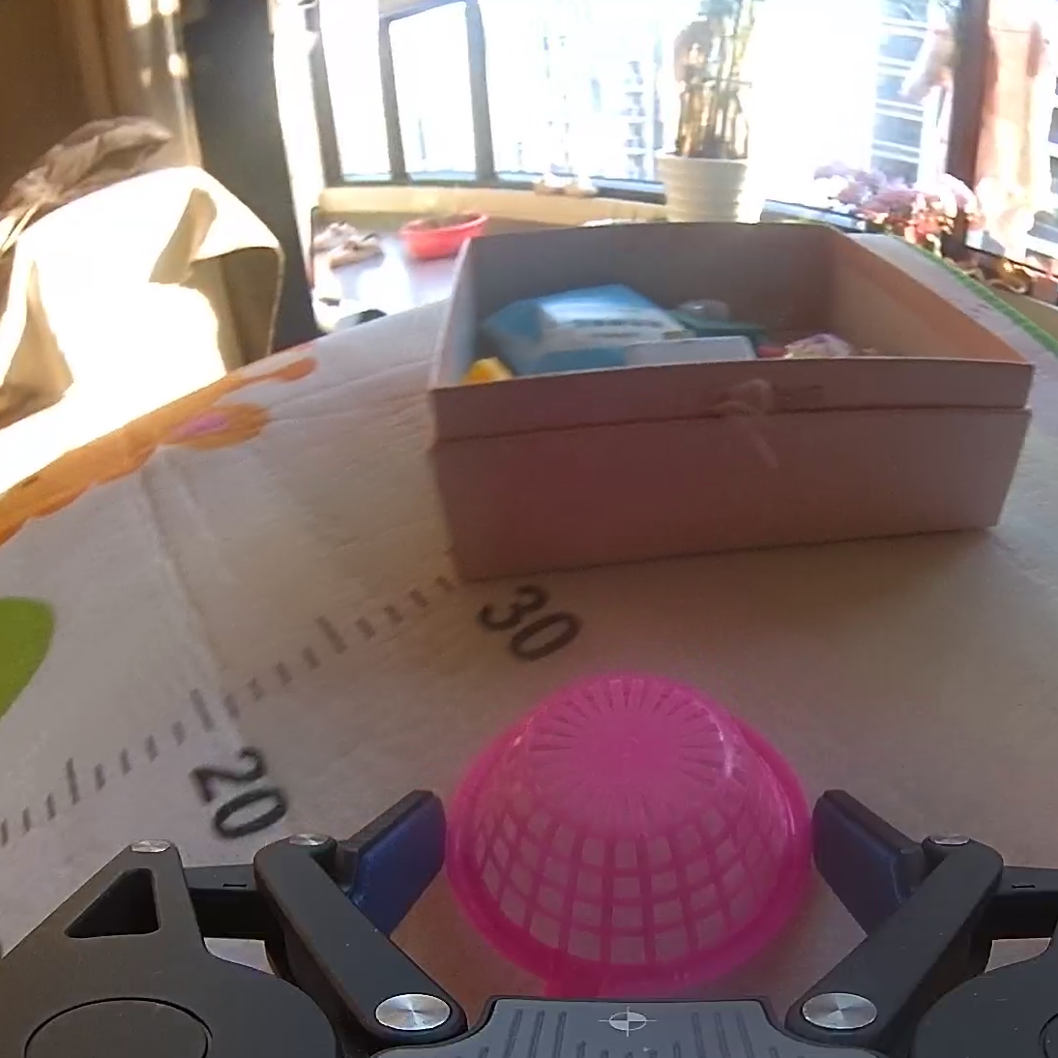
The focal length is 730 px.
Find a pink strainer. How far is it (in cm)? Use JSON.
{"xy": [625, 841], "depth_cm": 12.0}
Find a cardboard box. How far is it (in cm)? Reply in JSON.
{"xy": [561, 470], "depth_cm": 20.8}
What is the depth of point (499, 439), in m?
0.199
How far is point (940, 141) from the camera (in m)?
1.556
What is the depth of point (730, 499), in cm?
22.3
